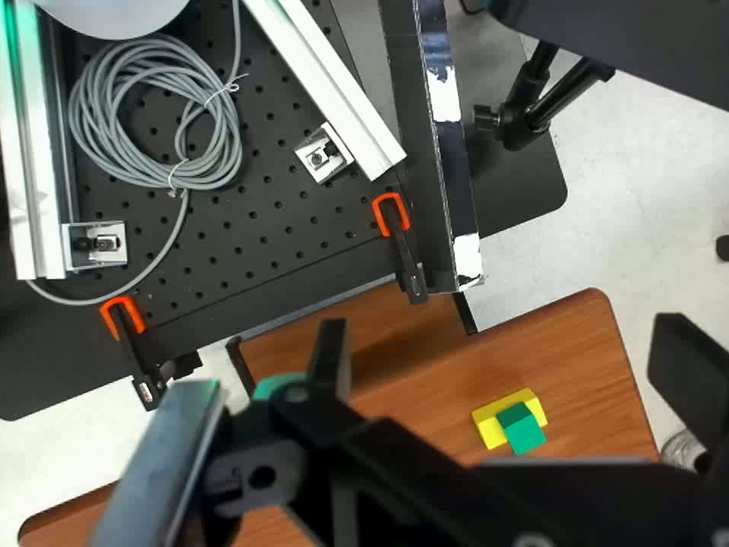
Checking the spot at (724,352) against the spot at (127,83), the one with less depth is the spot at (724,352).
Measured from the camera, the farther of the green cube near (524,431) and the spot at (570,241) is the spot at (570,241).
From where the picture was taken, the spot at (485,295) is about 1285 millimetres away.
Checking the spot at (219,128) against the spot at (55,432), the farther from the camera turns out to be the spot at (55,432).
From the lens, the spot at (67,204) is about 515 millimetres away.
